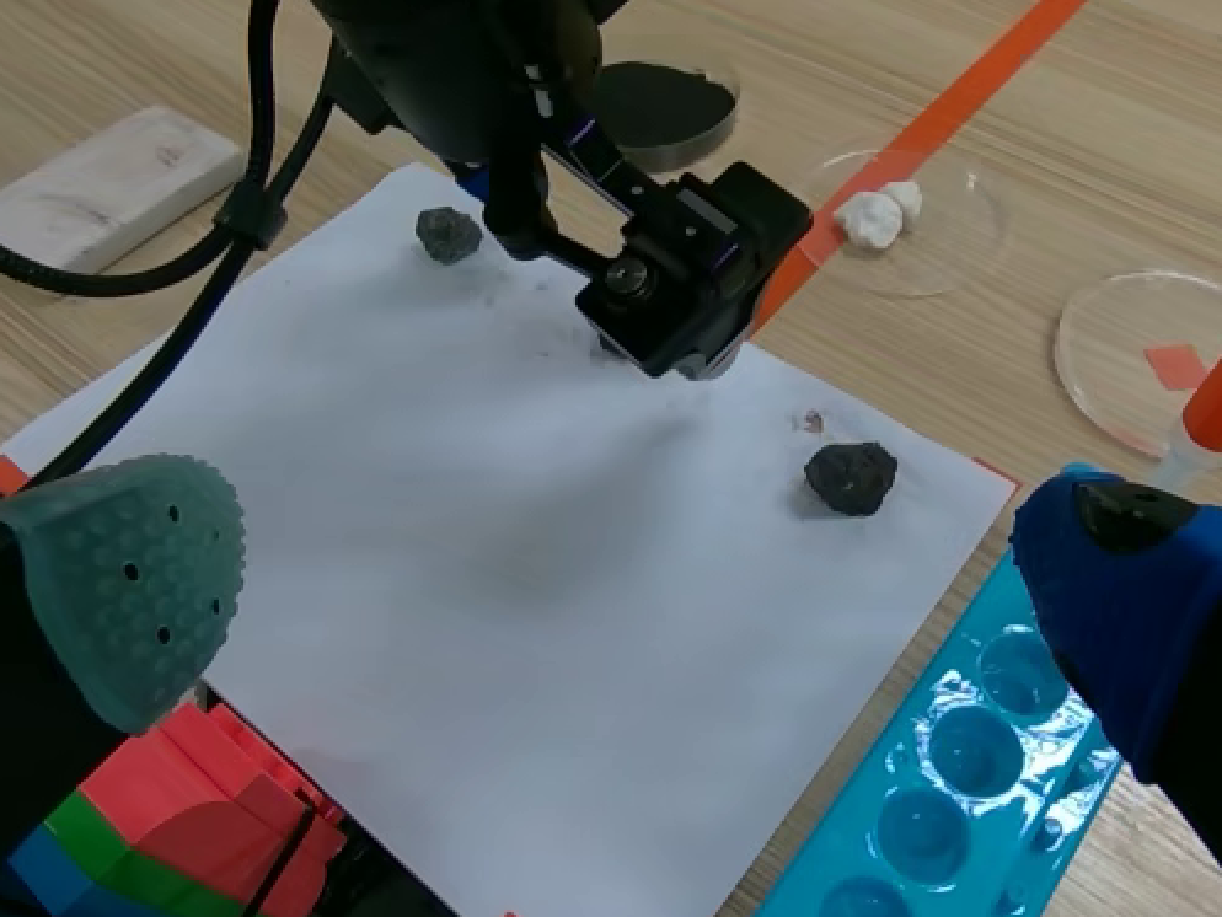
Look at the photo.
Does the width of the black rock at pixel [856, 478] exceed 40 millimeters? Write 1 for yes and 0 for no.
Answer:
0
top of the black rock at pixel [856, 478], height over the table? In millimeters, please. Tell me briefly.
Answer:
Its top is 17 millimeters up.
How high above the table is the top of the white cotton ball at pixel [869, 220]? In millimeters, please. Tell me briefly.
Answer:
Its top is 15 millimeters up.
